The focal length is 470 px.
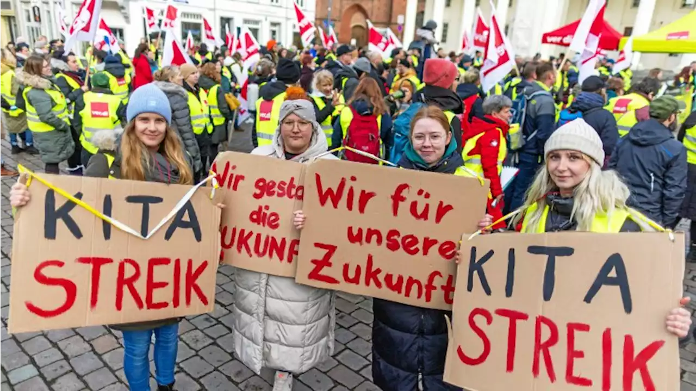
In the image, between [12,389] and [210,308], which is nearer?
[210,308]

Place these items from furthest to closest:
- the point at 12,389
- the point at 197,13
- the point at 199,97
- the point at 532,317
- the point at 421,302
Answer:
1. the point at 197,13
2. the point at 199,97
3. the point at 12,389
4. the point at 421,302
5. the point at 532,317

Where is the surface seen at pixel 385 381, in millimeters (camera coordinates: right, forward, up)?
(206, 2588, -1029)

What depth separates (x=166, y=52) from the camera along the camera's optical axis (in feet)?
24.8

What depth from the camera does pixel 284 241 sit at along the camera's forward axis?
2.56m

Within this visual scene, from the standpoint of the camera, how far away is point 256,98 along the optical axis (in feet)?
32.6

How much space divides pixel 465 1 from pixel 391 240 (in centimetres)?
3994

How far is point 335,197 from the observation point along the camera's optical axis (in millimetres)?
2453

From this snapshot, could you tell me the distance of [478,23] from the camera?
9.75m

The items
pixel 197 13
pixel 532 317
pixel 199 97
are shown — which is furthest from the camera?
pixel 197 13

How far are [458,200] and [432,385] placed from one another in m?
1.01

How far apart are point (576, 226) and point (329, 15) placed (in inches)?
1733

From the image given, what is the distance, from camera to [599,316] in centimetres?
187

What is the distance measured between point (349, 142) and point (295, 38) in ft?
113

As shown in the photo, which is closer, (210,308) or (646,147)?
(210,308)

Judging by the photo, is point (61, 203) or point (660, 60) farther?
point (660, 60)

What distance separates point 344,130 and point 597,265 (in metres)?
3.91

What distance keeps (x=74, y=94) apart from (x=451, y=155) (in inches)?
256

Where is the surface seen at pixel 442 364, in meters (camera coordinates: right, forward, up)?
(0.49, 2.45, -0.89)

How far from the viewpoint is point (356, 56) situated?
12.7 m

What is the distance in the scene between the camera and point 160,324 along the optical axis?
2578mm

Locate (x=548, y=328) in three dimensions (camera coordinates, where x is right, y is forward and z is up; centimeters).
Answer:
(84, 195, -55)

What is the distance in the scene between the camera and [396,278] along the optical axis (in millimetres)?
2406
